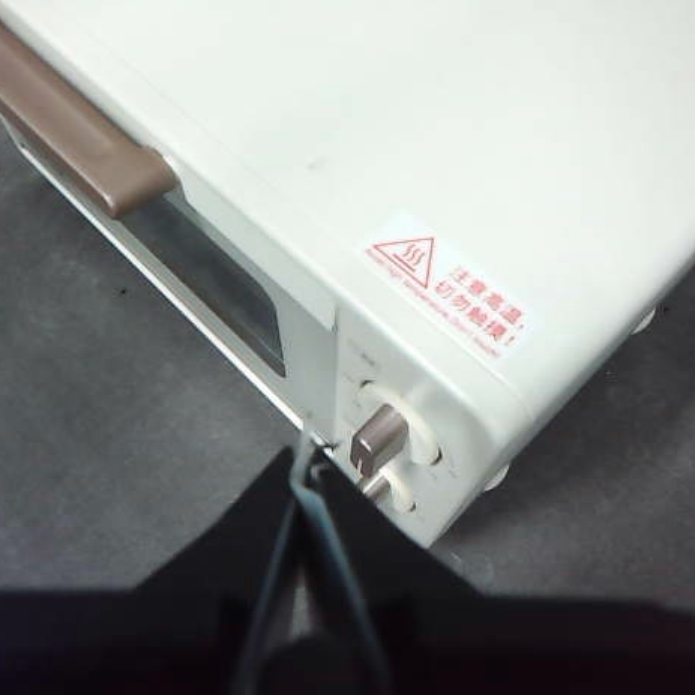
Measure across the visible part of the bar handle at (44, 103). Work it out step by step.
Actual size ≈ 2.6 cm
Opposite edges: (19, 131), (65, 81)
Size in pixels = √((65 − 19)² + (131 − 81)²) = 68 px
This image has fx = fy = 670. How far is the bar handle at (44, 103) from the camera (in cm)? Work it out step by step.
Depth = focal length × actual size / size in pixels = 670 × 2.6 / 68 = 25.6 cm
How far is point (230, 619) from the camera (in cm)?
6.2
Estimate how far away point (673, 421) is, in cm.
39.1
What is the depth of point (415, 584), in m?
0.081
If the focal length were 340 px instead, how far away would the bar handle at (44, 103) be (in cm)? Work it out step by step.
Depth = focal length × actual size / size in pixels = 340 × 2.6 / 68 = 13.0 cm
